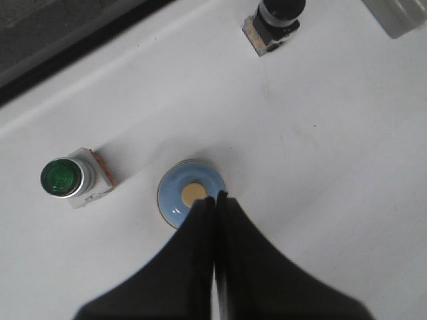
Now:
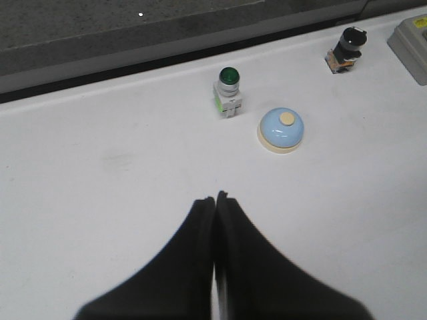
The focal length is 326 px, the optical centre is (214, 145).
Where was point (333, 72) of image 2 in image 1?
[260, 53]
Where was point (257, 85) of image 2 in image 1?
[141, 114]
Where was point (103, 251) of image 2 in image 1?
out of view
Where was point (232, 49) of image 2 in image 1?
[83, 52]
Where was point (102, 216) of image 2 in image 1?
out of view
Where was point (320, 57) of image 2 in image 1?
[237, 26]
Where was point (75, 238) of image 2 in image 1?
out of view
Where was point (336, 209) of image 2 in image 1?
hidden
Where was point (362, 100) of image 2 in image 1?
[311, 92]
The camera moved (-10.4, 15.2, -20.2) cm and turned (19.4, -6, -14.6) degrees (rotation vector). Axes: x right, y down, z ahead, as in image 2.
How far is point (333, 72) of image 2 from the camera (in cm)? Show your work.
Match in image 1: (260, 53)
Lens distortion: small
Without the rotation = (260, 53) rotated by (-19.4, 6, 14.6) degrees = (301, 183)
Parallax in y = 183 − 72 = 111 px
Pixels from centre = 183 − 145 = 38 px
Depth = (focal length × move down − pixels from centre × move ahead) / parallax = (326 × 15.2 − 38 × (-20.2)) / 111 = (4955.2 − (-767.6)) / 111 = 5722.8 / 111 = 51.6 cm
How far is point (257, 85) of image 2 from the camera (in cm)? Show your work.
Match in image 1: (141, 114)
Lens distortion: small
Without the rotation = (141, 114) rotated by (-19.4, 6, 14.6) degrees = (171, 211)
Parallax in y = 211 − 85 = 126 px
Pixels from centre = 211 − 145 = 66 px
Depth = (focal length × move down − pixels from centre × move ahead) / parallax = (326 × 15.2 − 66 × (-20.2)) / 126 = (4955.2 − (-1333.2)) / 126 = 6288.4 / 126 = 49.9 cm
